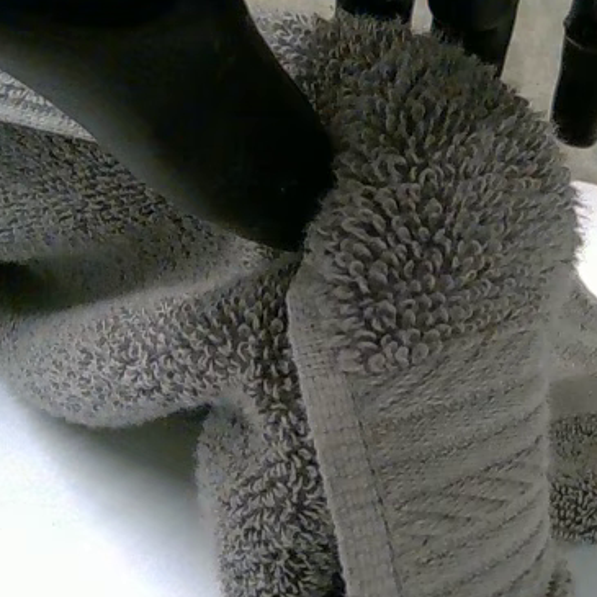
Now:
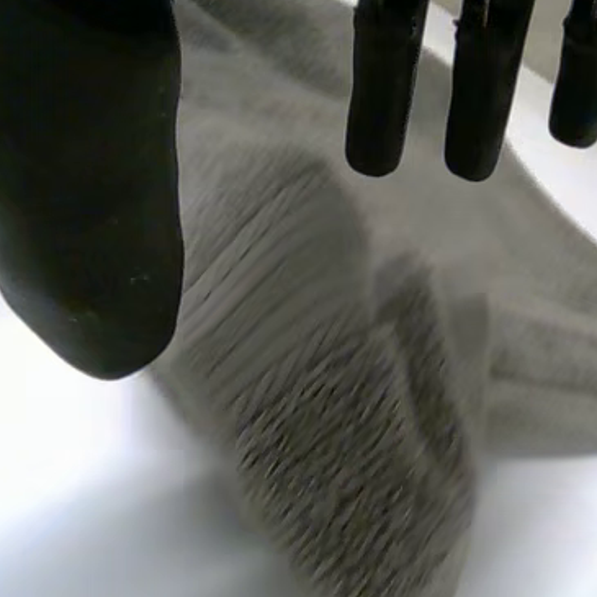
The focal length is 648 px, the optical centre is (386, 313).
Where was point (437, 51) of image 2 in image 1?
hidden
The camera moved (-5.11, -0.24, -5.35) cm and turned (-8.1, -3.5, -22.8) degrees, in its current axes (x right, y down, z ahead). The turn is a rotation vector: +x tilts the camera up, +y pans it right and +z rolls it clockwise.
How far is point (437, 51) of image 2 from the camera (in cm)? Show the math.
Match in image 1: hidden, so can't triangulate
Depth by eye ≈ 71.3 cm
